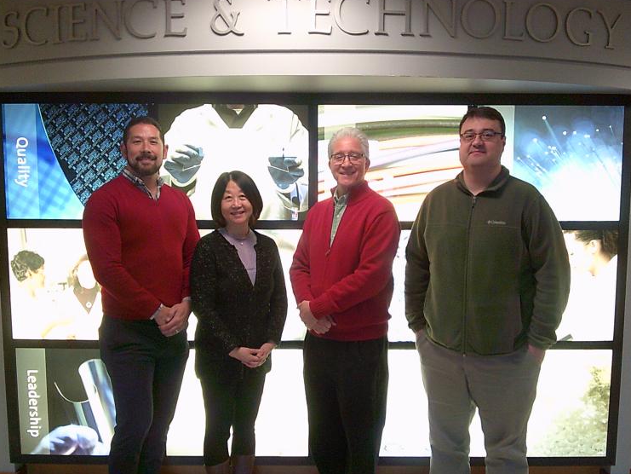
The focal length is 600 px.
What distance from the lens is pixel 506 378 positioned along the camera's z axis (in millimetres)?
2438

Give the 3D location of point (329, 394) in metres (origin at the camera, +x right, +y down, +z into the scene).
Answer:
(0.06, 0.69, 2.61)

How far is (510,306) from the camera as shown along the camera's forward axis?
7.88ft

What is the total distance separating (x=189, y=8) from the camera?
2.61m

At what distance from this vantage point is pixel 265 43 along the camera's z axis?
8.51 ft

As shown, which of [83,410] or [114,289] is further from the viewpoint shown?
[83,410]

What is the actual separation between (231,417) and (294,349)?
53 centimetres

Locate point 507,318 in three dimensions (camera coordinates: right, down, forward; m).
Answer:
(0.78, 0.33, 2.40)

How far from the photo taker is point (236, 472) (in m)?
2.72

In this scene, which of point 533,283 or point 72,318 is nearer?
point 533,283

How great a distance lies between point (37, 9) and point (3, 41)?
22 cm

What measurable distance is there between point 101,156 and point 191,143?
1.48 feet

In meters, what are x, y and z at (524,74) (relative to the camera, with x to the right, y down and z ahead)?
(0.92, -0.71, 2.64)

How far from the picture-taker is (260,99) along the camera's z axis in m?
2.96

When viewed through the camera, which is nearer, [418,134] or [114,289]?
[114,289]

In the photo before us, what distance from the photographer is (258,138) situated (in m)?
2.99

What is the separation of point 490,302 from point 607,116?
129 cm

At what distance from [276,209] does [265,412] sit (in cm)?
104

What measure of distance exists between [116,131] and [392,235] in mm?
1491

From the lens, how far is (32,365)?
3106 millimetres

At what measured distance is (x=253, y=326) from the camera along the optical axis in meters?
2.61
